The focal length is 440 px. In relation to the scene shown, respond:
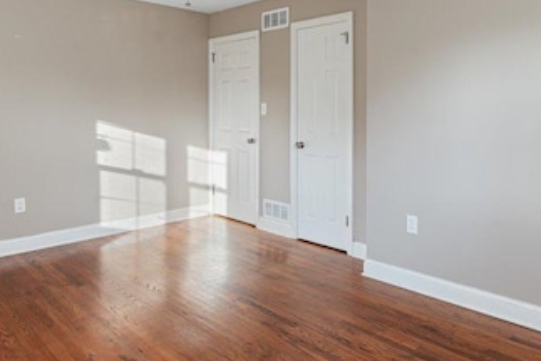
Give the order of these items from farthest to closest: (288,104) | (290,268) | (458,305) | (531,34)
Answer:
(288,104)
(290,268)
(458,305)
(531,34)

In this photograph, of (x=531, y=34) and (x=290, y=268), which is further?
(x=290, y=268)

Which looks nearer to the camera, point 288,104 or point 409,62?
point 409,62

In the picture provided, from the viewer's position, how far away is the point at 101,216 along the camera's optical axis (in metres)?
4.63

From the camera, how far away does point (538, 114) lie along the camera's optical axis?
2.52 metres

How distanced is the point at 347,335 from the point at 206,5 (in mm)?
3722

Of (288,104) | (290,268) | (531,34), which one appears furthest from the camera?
(288,104)

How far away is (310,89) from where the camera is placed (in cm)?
421

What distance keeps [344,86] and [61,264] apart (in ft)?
9.34

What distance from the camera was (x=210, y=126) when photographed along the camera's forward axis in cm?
539

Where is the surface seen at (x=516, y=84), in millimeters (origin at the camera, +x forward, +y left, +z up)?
(2571, -1501, 592)

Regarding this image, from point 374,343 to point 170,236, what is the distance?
8.50 feet

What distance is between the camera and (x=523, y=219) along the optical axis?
267cm

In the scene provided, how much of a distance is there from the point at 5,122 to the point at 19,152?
0.96 feet

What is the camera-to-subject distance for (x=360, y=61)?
147 inches

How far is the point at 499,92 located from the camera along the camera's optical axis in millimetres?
2648

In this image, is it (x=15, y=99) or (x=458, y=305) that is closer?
(x=458, y=305)

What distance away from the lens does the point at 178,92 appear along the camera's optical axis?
5050 millimetres

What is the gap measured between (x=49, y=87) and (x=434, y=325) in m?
3.78

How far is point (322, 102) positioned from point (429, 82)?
1.31 m

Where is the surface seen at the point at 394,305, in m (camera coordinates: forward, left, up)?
(3.05, -0.83, -0.80)

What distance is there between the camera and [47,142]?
166 inches

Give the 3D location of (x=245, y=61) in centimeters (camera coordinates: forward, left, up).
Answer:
(484, 28, 137)
